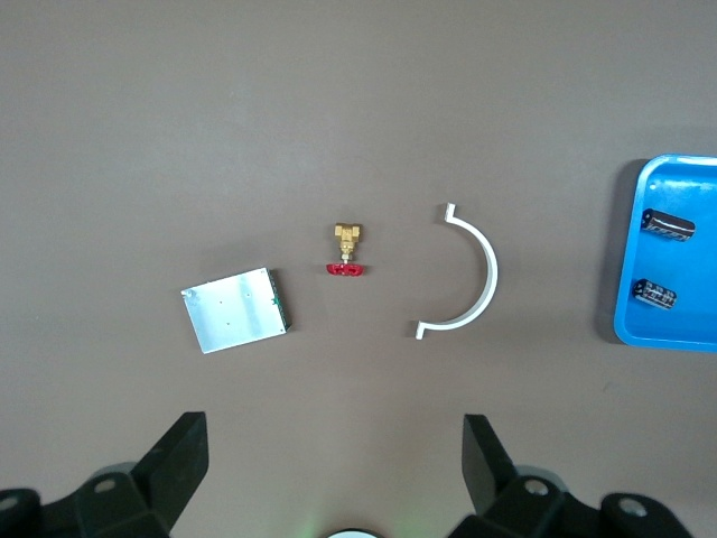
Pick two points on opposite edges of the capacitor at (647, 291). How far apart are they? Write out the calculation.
Real size ≈ 5.7 cm
Edges: (633, 285), (673, 303)
Size in the image = √((673 − 633)² + (303 − 285)²) = 44 px
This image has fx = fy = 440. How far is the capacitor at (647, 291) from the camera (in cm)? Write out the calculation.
Depth = focal length × real size ÷ size in the image = 440 × 5.7 ÷ 44 = 57.0 cm
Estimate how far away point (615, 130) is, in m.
0.592
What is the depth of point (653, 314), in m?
0.626
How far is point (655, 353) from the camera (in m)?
0.639
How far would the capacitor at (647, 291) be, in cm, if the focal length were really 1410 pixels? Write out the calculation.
Depth = focal length × real size ÷ size in the image = 1410 × 5.7 ÷ 44 = 182.7 cm
